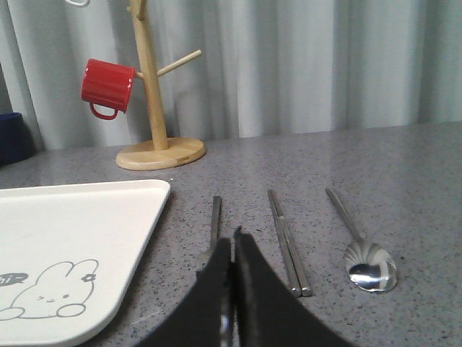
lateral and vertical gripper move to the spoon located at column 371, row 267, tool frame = Right: 4.2 in, down: 3.9 in.
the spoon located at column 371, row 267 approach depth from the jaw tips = 5.3 in.
